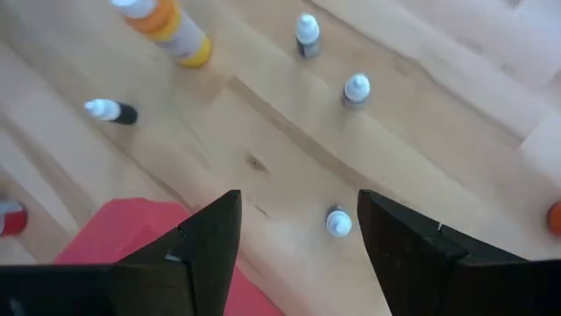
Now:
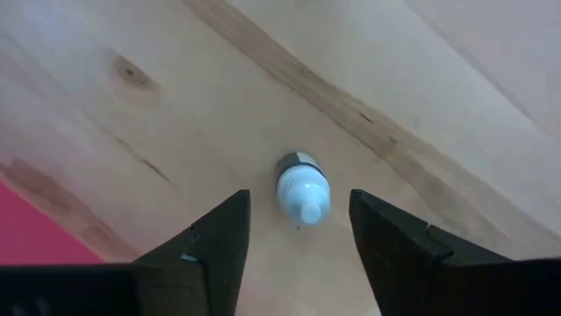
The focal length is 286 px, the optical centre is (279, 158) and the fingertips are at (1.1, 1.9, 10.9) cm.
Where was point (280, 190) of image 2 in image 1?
[329, 219]
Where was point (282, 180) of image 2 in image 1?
[330, 214]
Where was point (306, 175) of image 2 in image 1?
[339, 213]
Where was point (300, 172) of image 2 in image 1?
[337, 212]
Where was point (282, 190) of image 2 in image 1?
[330, 218]
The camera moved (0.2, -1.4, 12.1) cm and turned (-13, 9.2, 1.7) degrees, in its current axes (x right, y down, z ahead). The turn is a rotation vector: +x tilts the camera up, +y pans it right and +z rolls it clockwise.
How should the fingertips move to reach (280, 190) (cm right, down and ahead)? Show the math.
Same point in image 1: (329, 219)
Lens distortion: small
Corrected for the turn = (329, 219) rotated by (13, -9.2, -1.7) degrees = (283, 152)
Parallax in y = 152 - 190 = -38 px
Pixels from centre = 152 - 158 = -6 px
Depth = (focal length * move down - pixels from centre * move ahead) / parallax = (286 * (-1.4) - (-6) * 12.1) / (-38) = (-400.4 - (-72.6)) / (-38) = -327.8 / (-38) = 8.6 cm
Right of the camera = (x - centre x) * depth / focal length = (280 - 279) * 8.6 / 286 = 0.0 cm
Down from the camera = (y - centre y) * depth / focal length = (190 - 158) * 8.6 / 286 = 1.0 cm
From the fingertips = (right, down, depth) - fingertips = (0.0, 1.0, 8.6) - (1.1, 1.9, 10.9) = (-1.1, -0.9, -2.3) cm
Between the fingers? maybe
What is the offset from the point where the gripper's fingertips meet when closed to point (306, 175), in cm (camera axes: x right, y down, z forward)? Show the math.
Same point in image 1: (339, 213)
Lens distortion: small
Corrected for the turn = (339, 213) rotated by (13, -9.2, -1.7) degrees = (292, 146)
Parallax in y = 146 - 175 = -29 px
Pixels from centre = 146 - 158 = -12 px
Depth = (focal length * move down - pixels from centre * move ahead) / parallax = (286 * (-1.4) - (-12) * 12.1) / (-29) = (-400.4 - (-145.2)) / (-29) = -255.2 / (-29) = 8.8 cm
Right of the camera = (x - centre x) * depth / focal length = (306 - 279) * 8.8 / 286 = 0.8 cm
Down from the camera = (y - centre y) * depth / focal length = (175 - 158) * 8.8 / 286 = 0.5 cm
From the fingertips = (right, down, depth) - fingertips = (0.8, 0.5, 8.8) - (1.1, 1.9, 10.9) = (-0.3, -1.4, -2.1) cm
Between the fingers? no
